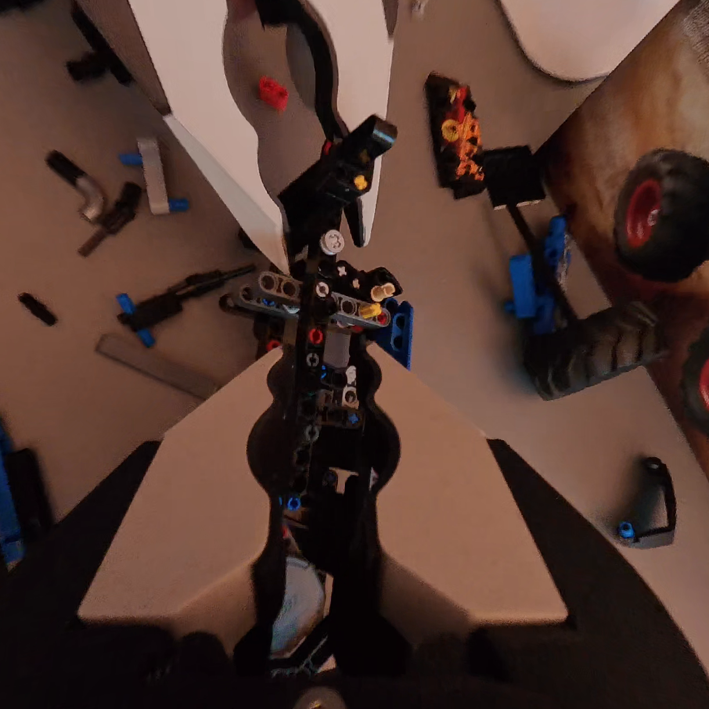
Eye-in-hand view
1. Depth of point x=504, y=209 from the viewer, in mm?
It's roughly 265 millimeters from the lens.
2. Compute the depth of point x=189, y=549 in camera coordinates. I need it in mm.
About 68 millimeters.
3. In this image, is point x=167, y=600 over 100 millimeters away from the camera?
No.
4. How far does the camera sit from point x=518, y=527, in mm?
Depth: 76 millimeters.
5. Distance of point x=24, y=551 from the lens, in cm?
The camera is 16.3 centimeters from point x=24, y=551.
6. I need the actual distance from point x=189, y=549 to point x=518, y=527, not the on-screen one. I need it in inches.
About 2.1 inches, straight-line.
